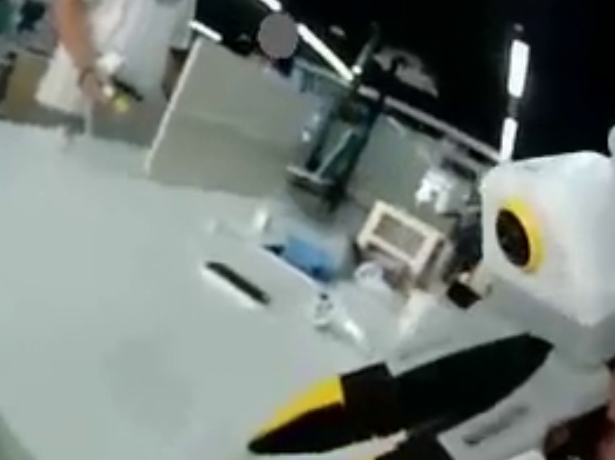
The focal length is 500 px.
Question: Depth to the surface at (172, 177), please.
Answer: Approximately 1207 mm.

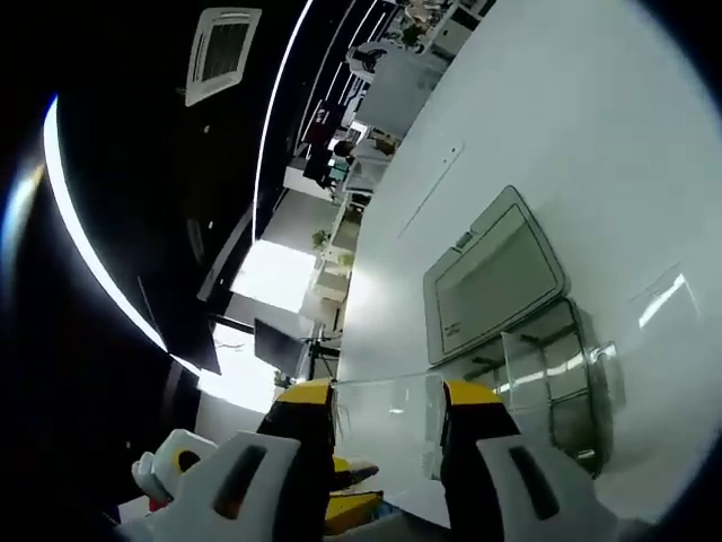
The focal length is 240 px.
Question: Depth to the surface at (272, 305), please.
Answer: Approximately 4537 mm.

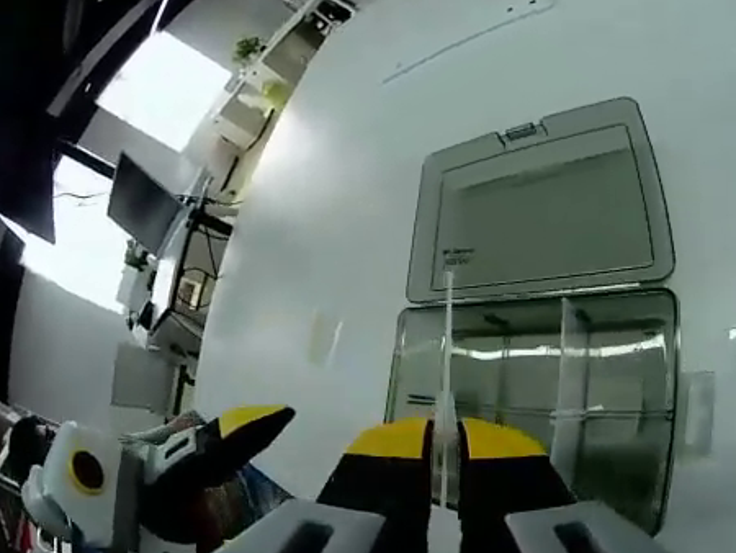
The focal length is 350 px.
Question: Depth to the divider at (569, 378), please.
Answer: Approximately 134 mm.

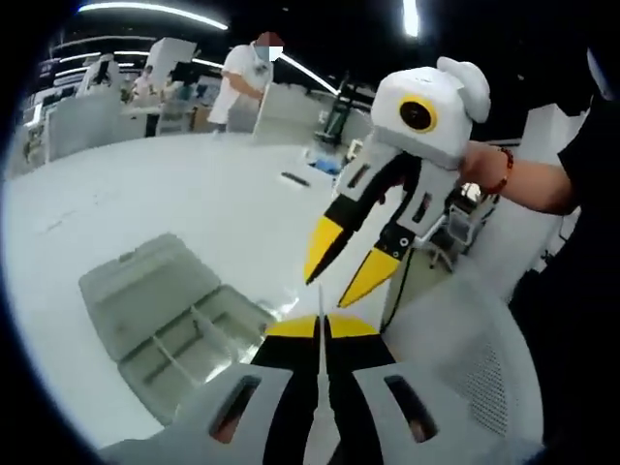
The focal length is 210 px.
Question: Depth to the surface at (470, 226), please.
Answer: Approximately 1805 mm.

